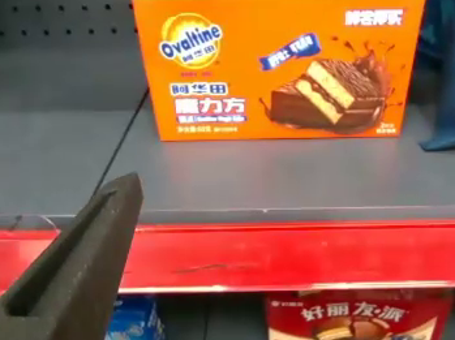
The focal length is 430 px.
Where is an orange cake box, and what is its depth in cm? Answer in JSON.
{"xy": [278, 54], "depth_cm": 27.6}
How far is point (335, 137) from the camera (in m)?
0.313
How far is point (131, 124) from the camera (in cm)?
33.4
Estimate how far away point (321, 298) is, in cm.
58.4
